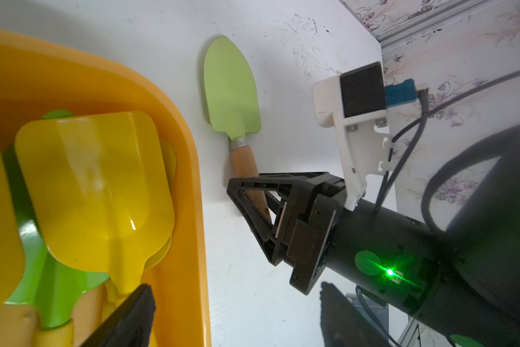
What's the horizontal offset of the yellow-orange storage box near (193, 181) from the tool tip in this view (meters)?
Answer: The lateral offset of the yellow-orange storage box near (193, 181) from the gripper fingertips is 0.030 m left.
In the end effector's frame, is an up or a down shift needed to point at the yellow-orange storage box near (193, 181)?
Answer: In the tool frame, pointing straight at the yellow-orange storage box near (193, 181) requires the gripper to move up.
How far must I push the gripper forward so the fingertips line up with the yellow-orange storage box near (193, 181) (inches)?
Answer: Along the gripper's pointing direction, the yellow-orange storage box near (193, 181) lies ahead of the fingertips by 2.1 in.
